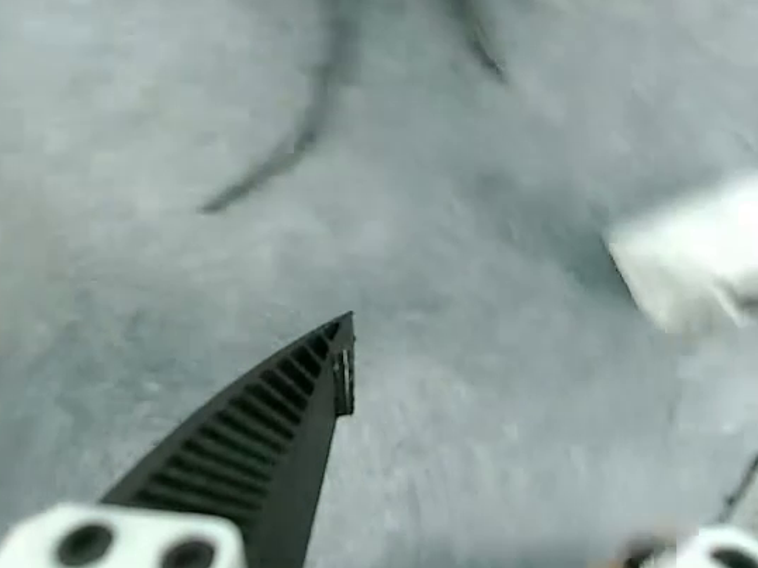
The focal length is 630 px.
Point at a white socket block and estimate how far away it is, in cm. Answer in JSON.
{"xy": [731, 242], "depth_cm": 20.3}
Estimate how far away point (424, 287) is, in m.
0.224
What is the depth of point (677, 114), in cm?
20.4
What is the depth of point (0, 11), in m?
0.242
